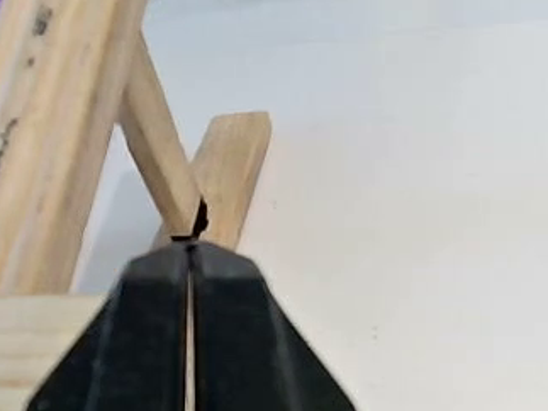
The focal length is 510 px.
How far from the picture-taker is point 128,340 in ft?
0.214

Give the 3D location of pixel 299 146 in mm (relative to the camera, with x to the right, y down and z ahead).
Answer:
(14, -35, 326)

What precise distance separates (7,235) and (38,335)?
0.133ft

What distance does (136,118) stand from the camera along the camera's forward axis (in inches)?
7.48

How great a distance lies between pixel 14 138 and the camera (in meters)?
0.129

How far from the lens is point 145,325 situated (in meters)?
0.068

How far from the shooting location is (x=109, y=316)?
0.069 m

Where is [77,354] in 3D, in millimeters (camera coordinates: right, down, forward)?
(-26, 20, 64)

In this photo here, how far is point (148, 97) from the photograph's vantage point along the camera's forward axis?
0.633 ft

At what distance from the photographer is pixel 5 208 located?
12.0 cm

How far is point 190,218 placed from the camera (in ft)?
0.787

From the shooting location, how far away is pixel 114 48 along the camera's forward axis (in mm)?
144

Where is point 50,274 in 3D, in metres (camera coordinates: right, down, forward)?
(-0.054, 0.016, 0.116)
